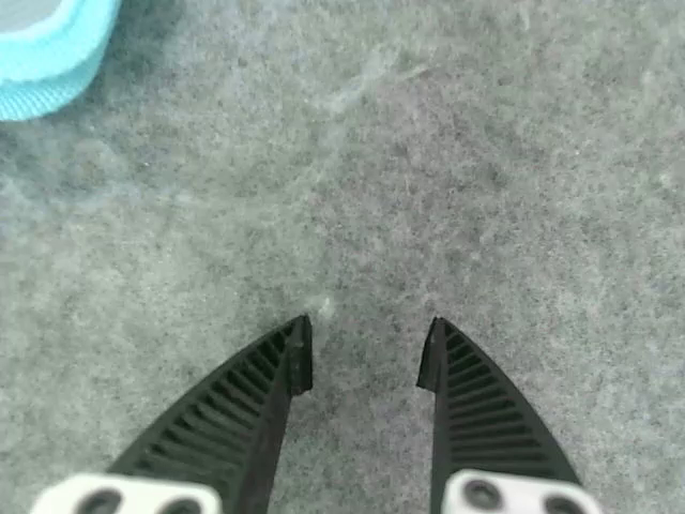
### Do you think the spot at (55, 273) or the spot at (618, 409) is closer to the camera?
the spot at (55, 273)

### The spot at (228, 374) — depth (centimetres)?
10.3 cm

### Can you estimate how far the spot at (55, 273) is from the spot at (613, 115) (centimetres)?
16.8 cm

### What is the depth value of the spot at (457, 376) (centimetres)?
10.6 cm

### closer to camera: the spot at (613, 115) or the spot at (313, 466)?
the spot at (313, 466)

### Estimate how far from the lens the spot at (619, 391) is. Answer in centimetres.
14.5 cm

### Give an estimate of the distance between the spot at (457, 376) and the spot at (313, 466). Answer in centimetres.
5.1 cm

### How distant is the spot at (228, 374) from the spot at (619, 391) (centimetres)?
11.5 cm

